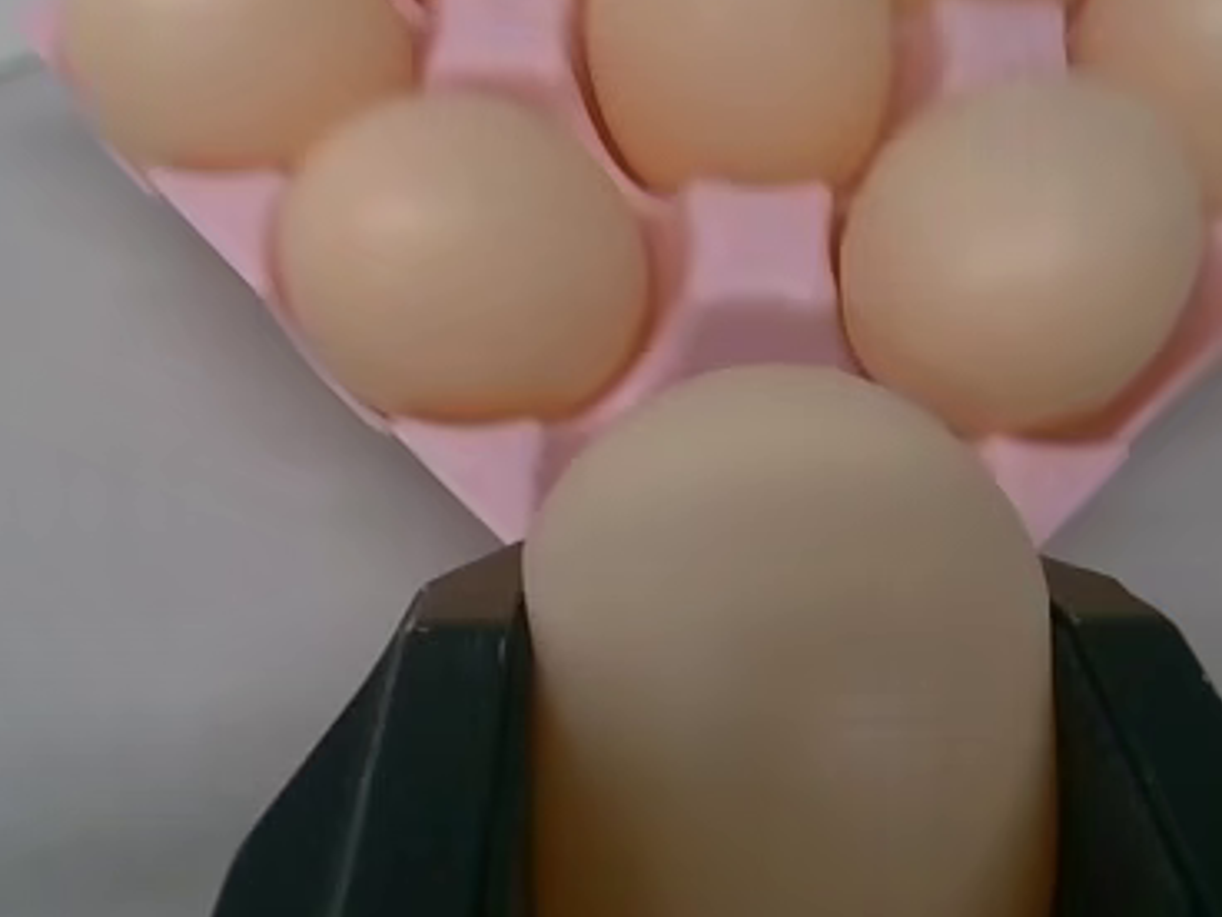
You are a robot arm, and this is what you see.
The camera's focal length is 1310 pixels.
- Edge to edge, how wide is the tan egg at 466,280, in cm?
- Approximately 4.1 cm.
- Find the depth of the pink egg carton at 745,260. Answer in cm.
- I'd estimate 14.9 cm.
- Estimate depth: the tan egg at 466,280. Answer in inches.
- 5.4 in from the camera.
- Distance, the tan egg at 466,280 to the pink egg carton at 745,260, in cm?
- Estimated: 3.3 cm.
